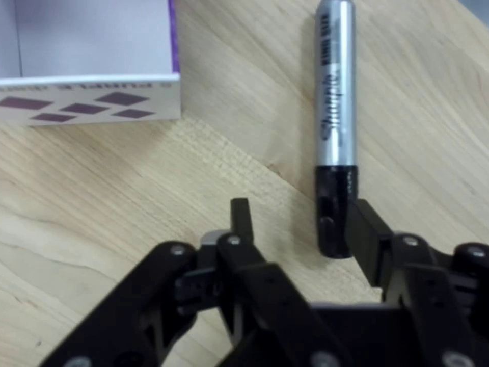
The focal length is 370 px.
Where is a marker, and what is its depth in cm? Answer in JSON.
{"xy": [344, 156], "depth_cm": 19.8}
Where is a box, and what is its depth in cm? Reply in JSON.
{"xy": [38, 61], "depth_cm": 18.8}
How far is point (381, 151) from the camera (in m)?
0.217
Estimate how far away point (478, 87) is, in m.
0.225
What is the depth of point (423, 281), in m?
0.097
